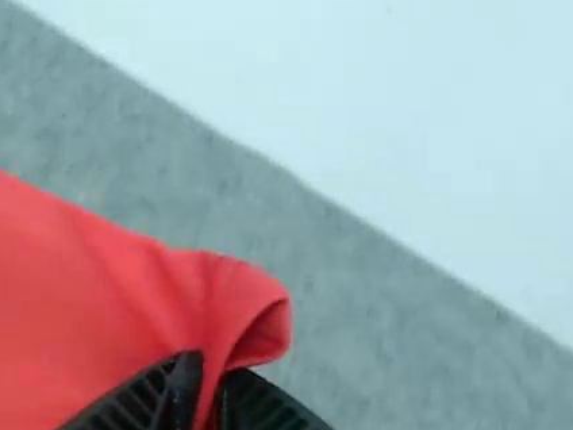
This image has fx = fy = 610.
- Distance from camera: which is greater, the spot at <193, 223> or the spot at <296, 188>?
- the spot at <296, 188>
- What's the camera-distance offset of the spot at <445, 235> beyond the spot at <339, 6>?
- 91 millimeters
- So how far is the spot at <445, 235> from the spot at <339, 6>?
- 199 millimeters
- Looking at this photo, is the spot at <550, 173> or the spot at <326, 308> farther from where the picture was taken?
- the spot at <550, 173>
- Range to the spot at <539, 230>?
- 497 millimeters
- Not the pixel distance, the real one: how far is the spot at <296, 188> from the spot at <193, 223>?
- 99 millimeters
